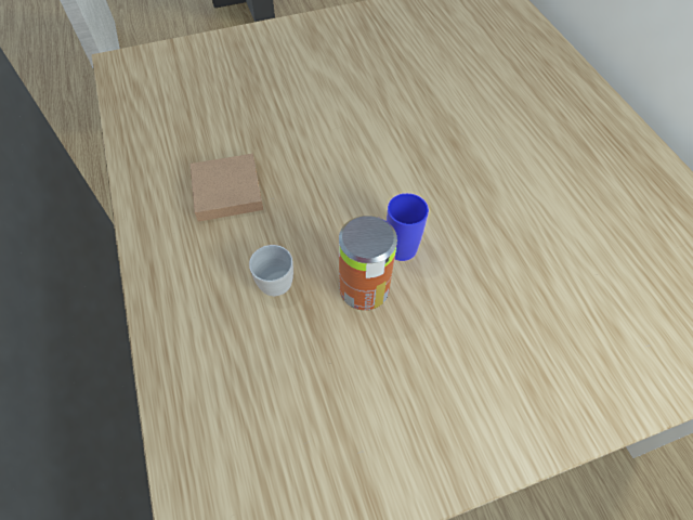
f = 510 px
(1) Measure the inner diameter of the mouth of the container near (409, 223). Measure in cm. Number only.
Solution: 4.8
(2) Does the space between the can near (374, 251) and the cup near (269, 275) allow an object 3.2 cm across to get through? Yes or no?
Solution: Yes.
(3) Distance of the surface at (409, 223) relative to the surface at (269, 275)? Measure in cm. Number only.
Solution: 20.4
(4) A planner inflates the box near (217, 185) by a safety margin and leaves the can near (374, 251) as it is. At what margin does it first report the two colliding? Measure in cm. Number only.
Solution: 16.3
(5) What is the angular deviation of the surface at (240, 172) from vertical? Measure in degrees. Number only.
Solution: 90
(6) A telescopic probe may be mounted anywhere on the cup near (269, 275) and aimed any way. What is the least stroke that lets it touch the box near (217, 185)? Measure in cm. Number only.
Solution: 9.6
